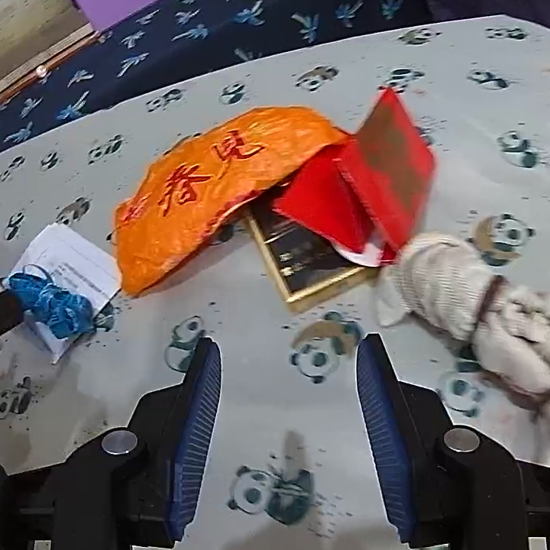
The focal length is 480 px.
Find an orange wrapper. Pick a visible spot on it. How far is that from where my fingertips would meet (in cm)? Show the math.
Where the fingertips would meet: at (292, 365), depth ≈ 12.9 cm
Orange wrapper: at (210, 175), depth ≈ 25.9 cm
Ahead = object depth - fingertip depth = 25.9 - 12.9 = 13.0 cm
Right of the fingertips ≈ -4.4 cm
Down from the fingertips ≈ -7.0 cm
Total distance = √(ahead² + right² + down²) = √(13.0² + (-4.4)² + (-7.0)²) = 15.4 cm
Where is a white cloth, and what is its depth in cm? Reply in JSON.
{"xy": [524, 334], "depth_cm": 15.4}
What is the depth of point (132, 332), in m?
0.25
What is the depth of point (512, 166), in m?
0.25
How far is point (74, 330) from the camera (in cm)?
24.2
